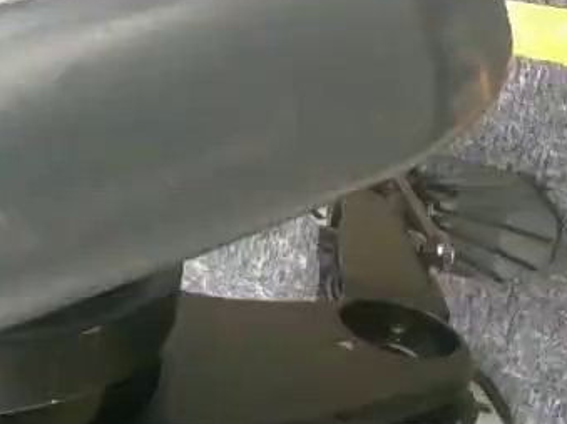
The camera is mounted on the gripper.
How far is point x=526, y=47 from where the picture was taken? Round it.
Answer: ~60 cm.
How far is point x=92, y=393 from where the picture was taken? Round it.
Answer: ~17 cm.
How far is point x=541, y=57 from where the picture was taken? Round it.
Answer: ~59 cm.
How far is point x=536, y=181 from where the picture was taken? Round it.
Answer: ~61 cm.
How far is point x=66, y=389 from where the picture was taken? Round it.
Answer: ~16 cm.
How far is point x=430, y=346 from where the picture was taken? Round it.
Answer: ~30 cm.
